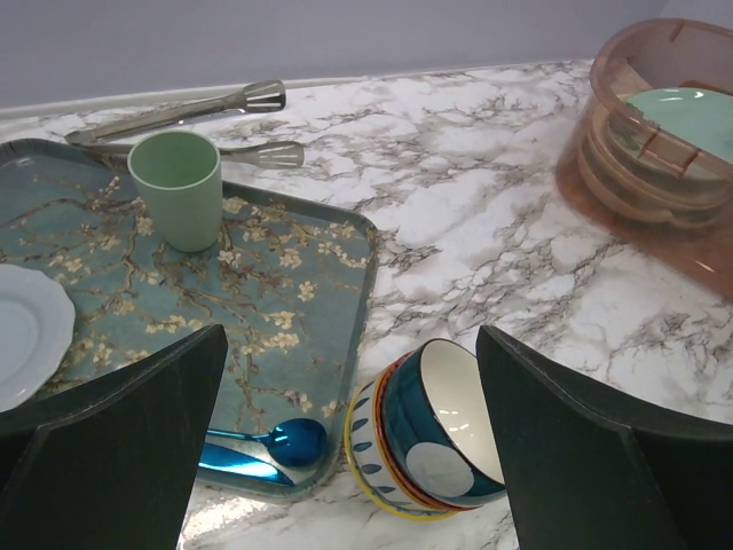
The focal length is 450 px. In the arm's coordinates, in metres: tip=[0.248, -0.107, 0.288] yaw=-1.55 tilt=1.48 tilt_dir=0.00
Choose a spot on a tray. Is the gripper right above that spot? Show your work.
Tray: at (286, 280)
Where the gripper would land: (318, 485)
Offset right in the image ~ -0.045 m
Offset up in the image ~ 0.198 m
Image right, in the arm's axes = (cos(yaw), sin(yaw)) = (cos(-1.55), sin(-1.55)) = (0.021, -1.000)
Image up, in the arm's axes = (-sin(yaw), cos(yaw)) = (1.000, 0.021)
Move = offset right * image right + offset up * image up = -0.045 * (0.021, -1.000) + 0.198 * (1.000, 0.021) = (0.197, 0.049) m
Target = tip + move = (0.248, -0.107) + (0.197, 0.049) = (0.445, -0.058) m
Distance to move = sqrt(0.197**2 + 0.049**2) = 0.203 m
Lined up (within 0.02 m)? 0.203 >= 0.02, so no
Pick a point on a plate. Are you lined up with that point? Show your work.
Plate: at (37, 309)
Where the gripper would land: (318, 485)
Offset right in the image ~ -0.261 m
Offset up in the image ~ 0.136 m
Image right, in the arm's axes = (cos(yaw), sin(yaw)) = (cos(-1.55), sin(-1.55)) = (0.021, -1.000)
Image up, in the arm's axes = (-sin(yaw), cos(yaw)) = (1.000, 0.021)
Move = offset right * image right + offset up * image up = -0.261 * (0.021, -1.000) + 0.136 * (1.000, 0.021) = (0.131, 0.264) m
Target = tip + move = (0.248, -0.107) + (0.131, 0.264) = (0.379, 0.157) m
Distance to move = sqrt(0.131**2 + 0.264**2) = 0.295 m
Lined up (within 0.02 m)? 0.295 >= 0.02, so no
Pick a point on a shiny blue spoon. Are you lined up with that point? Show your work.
Shiny blue spoon: at (296, 441)
Where the gripper would land: (318, 485)
Offset right in the image ~ -0.021 m
Offset up in the image ~ 0.028 m
Image right, in the arm's axes = (cos(yaw), sin(yaw)) = (cos(-1.55), sin(-1.55)) = (0.021, -1.000)
Image up, in the arm's axes = (-sin(yaw), cos(yaw)) = (1.000, 0.021)
Move = offset right * image right + offset up * image up = -0.021 * (0.021, -1.000) + 0.028 * (1.000, 0.021) = (0.028, 0.022) m
Target = tip + move = (0.248, -0.107) + (0.028, 0.022) = (0.276, -0.085) m
Distance to move = sqrt(0.028**2 + 0.022**2) = 0.036 m
Lined up (within 0.02 m)? 0.036 >= 0.02, so no
